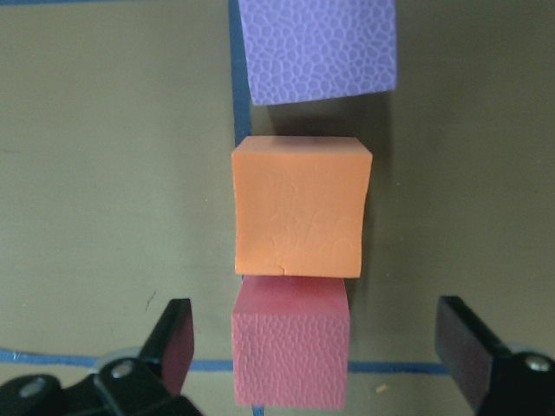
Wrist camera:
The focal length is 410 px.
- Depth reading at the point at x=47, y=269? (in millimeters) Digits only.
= 269
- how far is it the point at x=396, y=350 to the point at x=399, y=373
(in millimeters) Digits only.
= 20
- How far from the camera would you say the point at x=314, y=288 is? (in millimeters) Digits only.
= 227
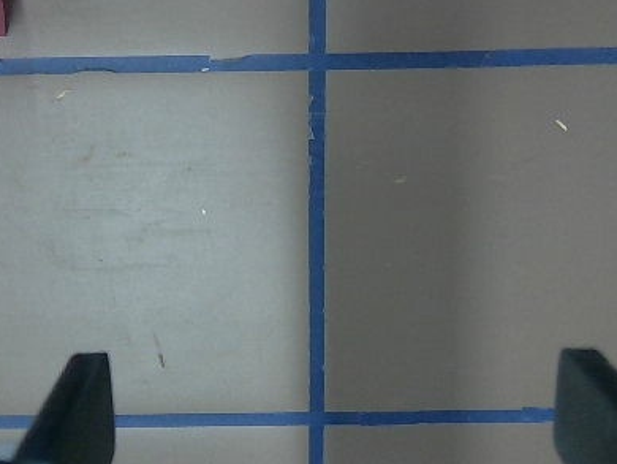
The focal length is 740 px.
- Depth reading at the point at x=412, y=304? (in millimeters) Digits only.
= 484
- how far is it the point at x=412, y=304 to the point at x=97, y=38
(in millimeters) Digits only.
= 256
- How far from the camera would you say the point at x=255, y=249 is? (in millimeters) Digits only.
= 469
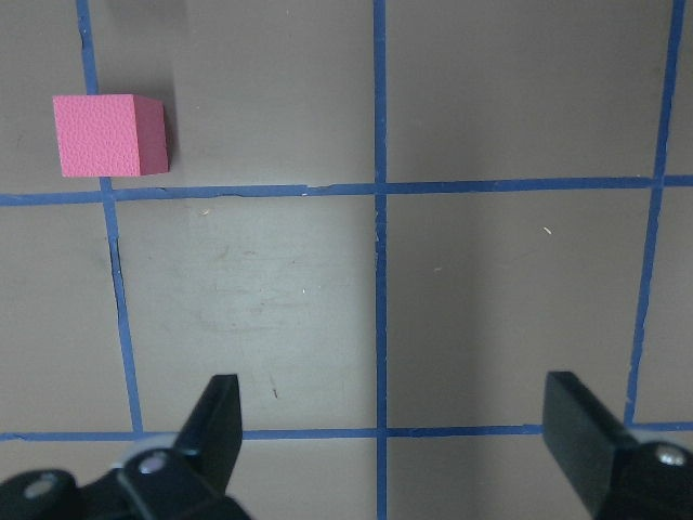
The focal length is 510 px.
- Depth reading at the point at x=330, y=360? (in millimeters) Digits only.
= 479
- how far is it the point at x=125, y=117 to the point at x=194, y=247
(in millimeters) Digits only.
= 128
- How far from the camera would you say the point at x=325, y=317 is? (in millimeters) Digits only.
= 469
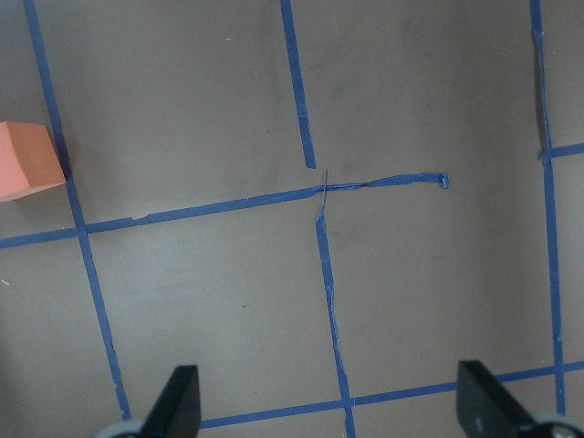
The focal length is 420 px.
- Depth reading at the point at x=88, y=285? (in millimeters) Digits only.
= 449
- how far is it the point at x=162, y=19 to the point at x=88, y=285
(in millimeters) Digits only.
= 281
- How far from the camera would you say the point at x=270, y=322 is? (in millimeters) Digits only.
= 458
